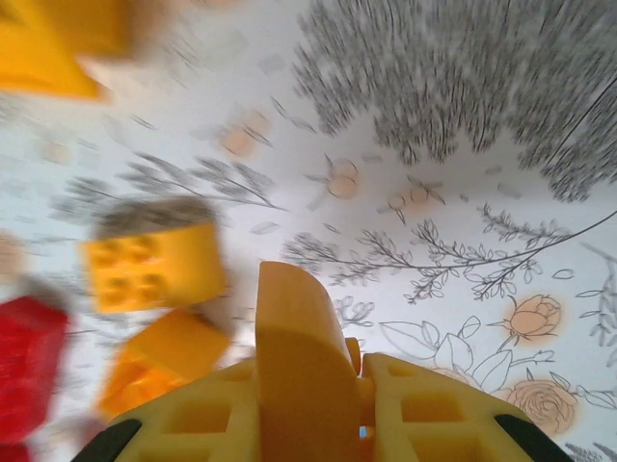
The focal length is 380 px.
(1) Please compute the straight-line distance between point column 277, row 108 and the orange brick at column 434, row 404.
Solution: The distance is about 12.1 cm.
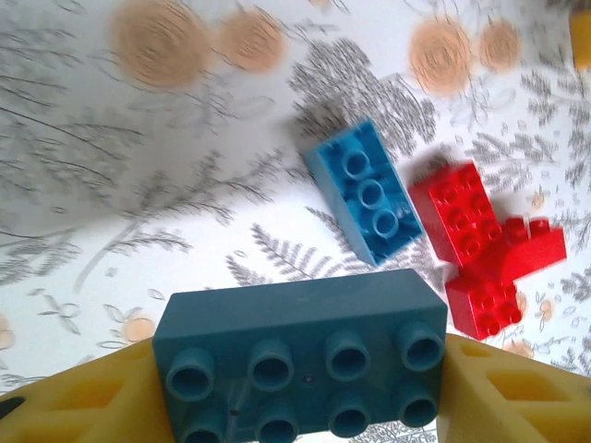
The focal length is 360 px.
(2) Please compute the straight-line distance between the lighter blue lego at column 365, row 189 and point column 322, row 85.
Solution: The distance is about 5.7 cm.
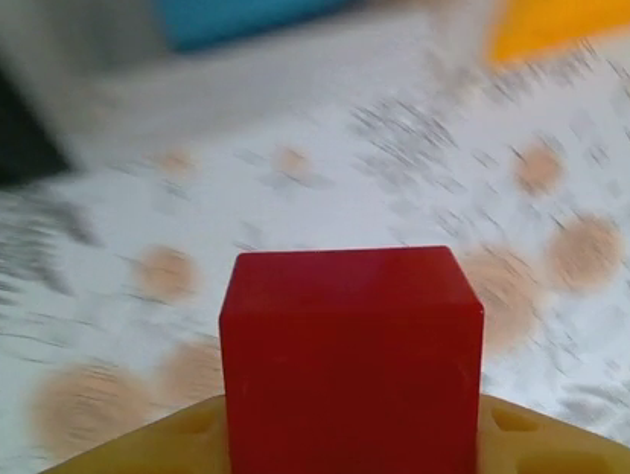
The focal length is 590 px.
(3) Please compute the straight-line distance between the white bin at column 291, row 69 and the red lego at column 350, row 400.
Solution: The distance is about 11.2 cm.
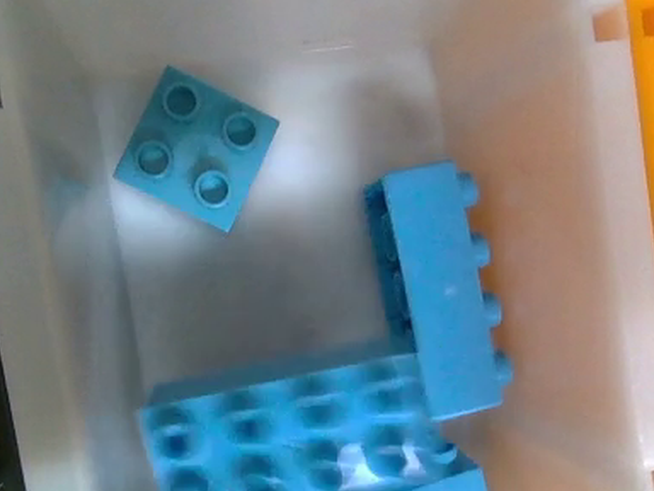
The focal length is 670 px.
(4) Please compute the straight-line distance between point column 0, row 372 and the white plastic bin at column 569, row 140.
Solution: The distance is about 11.5 cm.
